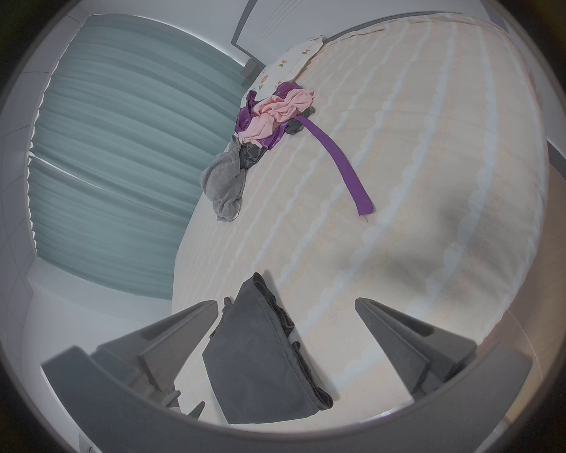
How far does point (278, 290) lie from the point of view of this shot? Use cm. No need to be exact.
about 22 centimetres
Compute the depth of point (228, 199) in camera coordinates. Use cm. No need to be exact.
about 42 centimetres
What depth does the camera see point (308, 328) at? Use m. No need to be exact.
about 0.16 metres
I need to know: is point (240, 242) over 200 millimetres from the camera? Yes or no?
yes
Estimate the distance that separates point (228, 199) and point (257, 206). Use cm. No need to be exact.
about 12 centimetres
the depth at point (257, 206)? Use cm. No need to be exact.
about 35 centimetres
